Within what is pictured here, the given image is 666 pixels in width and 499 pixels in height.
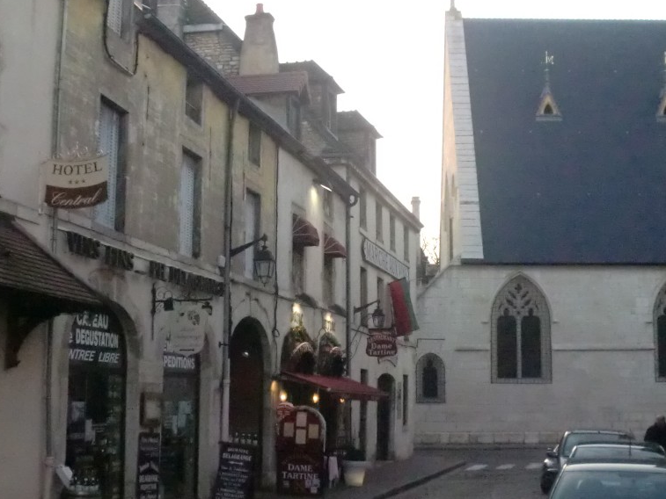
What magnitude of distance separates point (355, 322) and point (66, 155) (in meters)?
17.3

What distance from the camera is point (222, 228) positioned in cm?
1954

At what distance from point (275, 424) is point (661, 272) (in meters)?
28.6

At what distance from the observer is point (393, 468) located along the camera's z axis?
30.6 m

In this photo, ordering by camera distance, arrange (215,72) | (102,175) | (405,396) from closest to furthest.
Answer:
(102,175) → (215,72) → (405,396)

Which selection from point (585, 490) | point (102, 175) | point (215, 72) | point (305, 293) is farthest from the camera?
point (305, 293)

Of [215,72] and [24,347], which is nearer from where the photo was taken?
[24,347]

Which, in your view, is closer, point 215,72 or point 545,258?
point 215,72

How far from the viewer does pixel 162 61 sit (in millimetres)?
17109

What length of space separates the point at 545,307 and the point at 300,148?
25470 mm

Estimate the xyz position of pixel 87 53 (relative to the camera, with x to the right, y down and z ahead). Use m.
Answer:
(-3.11, -2.49, 14.65)

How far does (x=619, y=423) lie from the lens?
4568cm

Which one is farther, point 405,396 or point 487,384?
point 487,384

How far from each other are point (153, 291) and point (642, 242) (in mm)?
34336

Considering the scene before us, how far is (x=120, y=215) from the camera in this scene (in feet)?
51.8

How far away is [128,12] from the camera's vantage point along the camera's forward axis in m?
15.8

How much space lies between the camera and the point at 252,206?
2166 centimetres

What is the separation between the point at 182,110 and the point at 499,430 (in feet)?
101

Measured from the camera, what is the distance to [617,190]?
48918mm

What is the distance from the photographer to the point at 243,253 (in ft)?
68.3

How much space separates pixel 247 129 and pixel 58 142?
7.67 metres

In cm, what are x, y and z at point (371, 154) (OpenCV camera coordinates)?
(116, -286, 3450)

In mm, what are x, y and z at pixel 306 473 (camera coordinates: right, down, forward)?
(-483, 4100, 21177)
